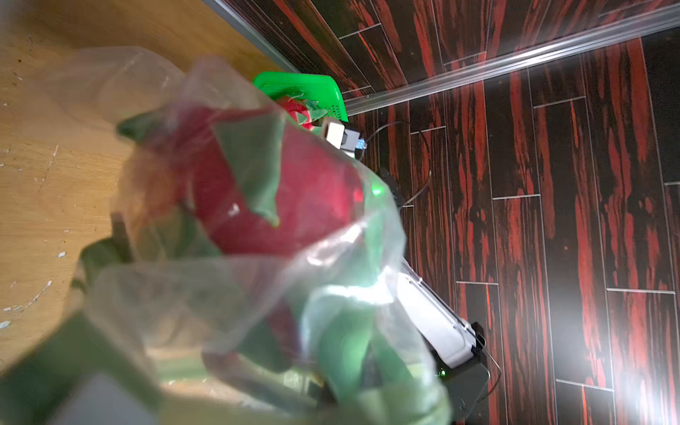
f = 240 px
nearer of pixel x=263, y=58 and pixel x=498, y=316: Pixel x=263, y=58
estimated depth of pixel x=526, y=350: 65.0cm
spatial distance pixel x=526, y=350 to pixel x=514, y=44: 77.1cm
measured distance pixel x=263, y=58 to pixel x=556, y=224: 84.2cm
